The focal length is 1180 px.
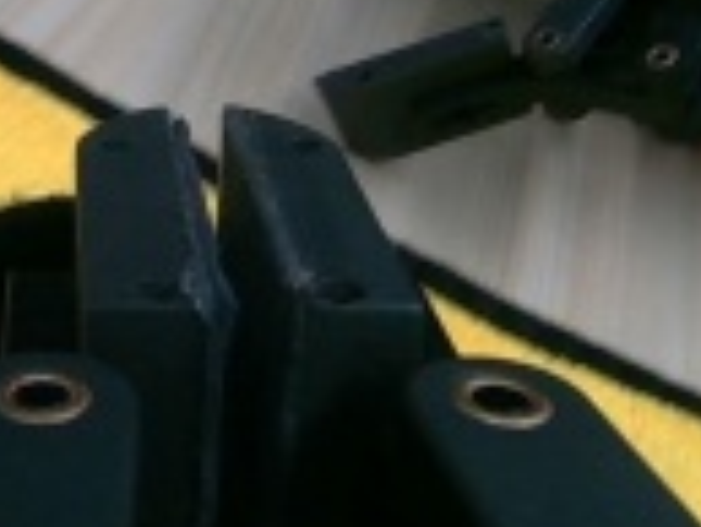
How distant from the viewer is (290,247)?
88 mm

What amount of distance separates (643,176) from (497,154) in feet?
0.137

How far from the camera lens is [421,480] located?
73mm

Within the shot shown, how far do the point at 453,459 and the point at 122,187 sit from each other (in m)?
0.039

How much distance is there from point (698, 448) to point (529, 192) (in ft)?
0.222

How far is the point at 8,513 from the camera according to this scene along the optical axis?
6.1cm

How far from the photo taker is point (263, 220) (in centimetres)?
9.2

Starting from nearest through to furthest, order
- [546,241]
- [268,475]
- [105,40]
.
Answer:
[268,475] < [105,40] < [546,241]

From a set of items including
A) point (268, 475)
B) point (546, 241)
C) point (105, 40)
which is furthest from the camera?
point (546, 241)

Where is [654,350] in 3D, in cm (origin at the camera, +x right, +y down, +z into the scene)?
(6.2, 1.7, 27.0)

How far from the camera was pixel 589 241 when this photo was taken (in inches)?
11.27

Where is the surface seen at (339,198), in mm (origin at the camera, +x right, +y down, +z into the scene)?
(-1, -5, 96)

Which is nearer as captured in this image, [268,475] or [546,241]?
[268,475]

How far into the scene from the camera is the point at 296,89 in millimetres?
278

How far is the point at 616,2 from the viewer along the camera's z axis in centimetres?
24.1

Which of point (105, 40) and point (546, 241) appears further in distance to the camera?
point (546, 241)

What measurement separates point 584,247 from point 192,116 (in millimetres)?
93

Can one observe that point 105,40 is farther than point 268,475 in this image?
Yes

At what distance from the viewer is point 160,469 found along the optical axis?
8.4cm

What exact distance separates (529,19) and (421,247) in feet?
0.358

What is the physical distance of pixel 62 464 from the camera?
0.065 m

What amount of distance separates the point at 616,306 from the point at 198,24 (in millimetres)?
112

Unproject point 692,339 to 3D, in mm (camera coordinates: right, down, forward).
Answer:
(71, 15, 278)
